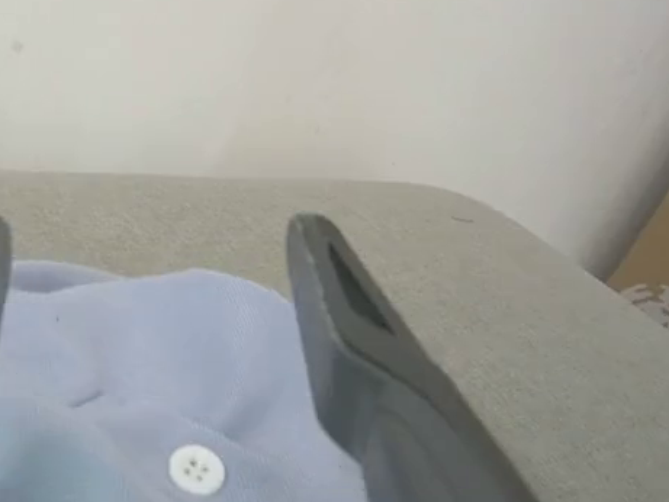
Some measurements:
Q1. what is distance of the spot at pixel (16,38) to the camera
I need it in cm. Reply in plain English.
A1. About 50.8cm.

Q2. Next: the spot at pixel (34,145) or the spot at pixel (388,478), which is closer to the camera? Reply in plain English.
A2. Pretty sure it's the spot at pixel (388,478).

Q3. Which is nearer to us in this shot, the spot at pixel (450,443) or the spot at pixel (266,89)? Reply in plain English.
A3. That's the spot at pixel (450,443).

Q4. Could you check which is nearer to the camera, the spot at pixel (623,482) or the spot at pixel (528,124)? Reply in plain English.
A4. The spot at pixel (623,482) is nearer.

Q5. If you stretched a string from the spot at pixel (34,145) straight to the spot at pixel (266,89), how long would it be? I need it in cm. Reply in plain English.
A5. roughly 22.5cm

